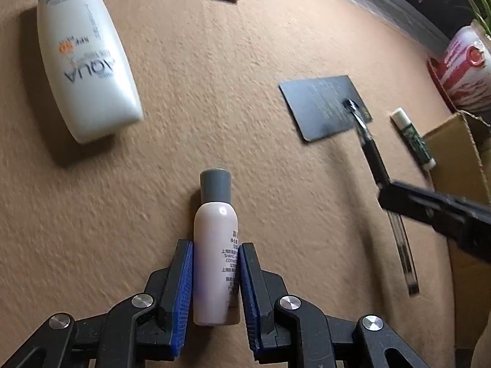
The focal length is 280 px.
**If this photo were printed on thin paper and viewed from the front, which side would the large white bottle at (x=87, y=60) be on, left or right?**
left

**To make the large white bottle at (x=87, y=60)'s bounding box enclose the small pale pink bottle at (x=217, y=265) as well, do you extend it on the left or right side?**
right

